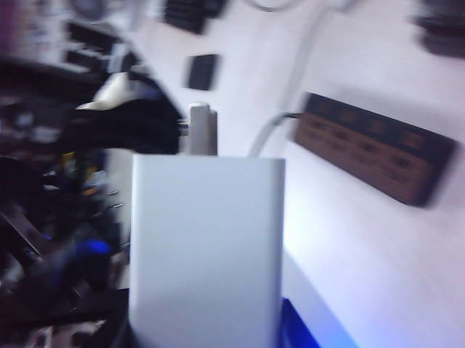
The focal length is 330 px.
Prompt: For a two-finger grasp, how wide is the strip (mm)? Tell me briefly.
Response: The physical width of the strip comes out to 69 mm.

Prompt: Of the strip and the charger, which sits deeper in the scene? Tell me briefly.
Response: As for the strip and the charger, the farther away is the strip.

